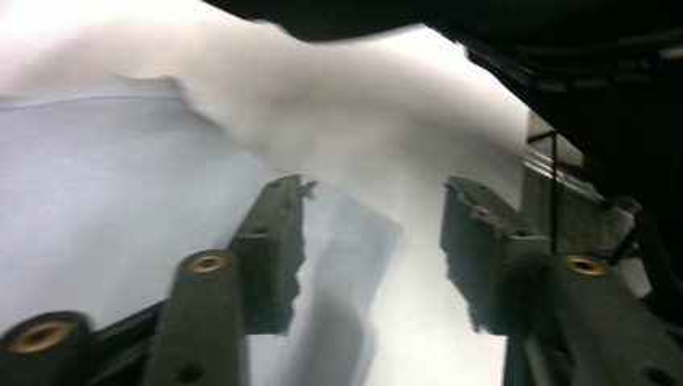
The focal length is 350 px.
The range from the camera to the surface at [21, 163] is 6.6 inches.
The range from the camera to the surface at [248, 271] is 2.9 inches.
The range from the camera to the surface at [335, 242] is 7.3 inches.
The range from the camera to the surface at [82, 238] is 6.1 inches.
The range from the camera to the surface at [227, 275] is 2.6 inches.
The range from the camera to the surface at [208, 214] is 6.9 inches.
